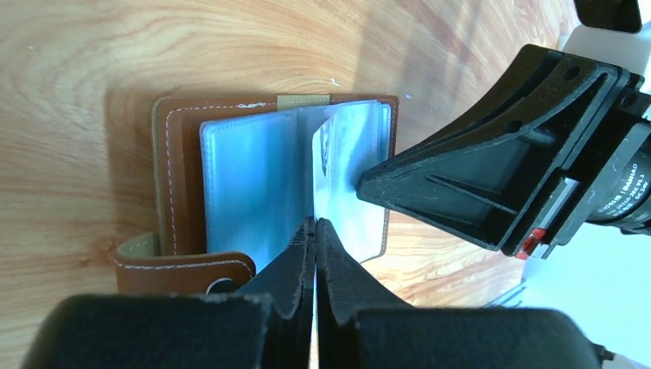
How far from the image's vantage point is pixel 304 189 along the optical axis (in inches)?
6.91

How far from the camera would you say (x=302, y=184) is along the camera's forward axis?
0.570ft

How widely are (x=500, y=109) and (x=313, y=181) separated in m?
0.10

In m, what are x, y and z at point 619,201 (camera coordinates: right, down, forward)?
(0.149, 0.009, 0.189)

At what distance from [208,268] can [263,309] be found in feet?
0.28

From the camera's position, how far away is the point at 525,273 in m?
0.77

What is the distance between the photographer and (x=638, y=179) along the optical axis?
0.18m

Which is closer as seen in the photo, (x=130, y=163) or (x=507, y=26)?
(x=130, y=163)

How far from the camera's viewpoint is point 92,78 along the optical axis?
10.7 cm

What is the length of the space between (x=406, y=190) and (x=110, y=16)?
0.14 m

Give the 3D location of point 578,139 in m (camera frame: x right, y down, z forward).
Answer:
(0.115, -0.021, 0.171)

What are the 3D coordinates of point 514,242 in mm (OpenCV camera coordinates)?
(95, 29, 189)

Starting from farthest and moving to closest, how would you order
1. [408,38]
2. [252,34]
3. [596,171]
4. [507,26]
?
1. [507,26]
2. [408,38]
3. [596,171]
4. [252,34]

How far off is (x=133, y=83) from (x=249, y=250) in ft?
0.25

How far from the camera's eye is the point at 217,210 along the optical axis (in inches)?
5.51

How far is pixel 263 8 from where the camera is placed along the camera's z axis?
147mm

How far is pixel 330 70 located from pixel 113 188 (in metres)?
0.11

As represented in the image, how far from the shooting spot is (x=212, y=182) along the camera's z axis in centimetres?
13.6

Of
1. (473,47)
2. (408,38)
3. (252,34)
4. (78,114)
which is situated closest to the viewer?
(78,114)

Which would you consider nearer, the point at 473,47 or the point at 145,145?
the point at 145,145

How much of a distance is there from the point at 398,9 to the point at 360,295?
0.20 m

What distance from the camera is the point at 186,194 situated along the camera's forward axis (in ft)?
0.43

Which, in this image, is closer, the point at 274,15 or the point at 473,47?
the point at 274,15
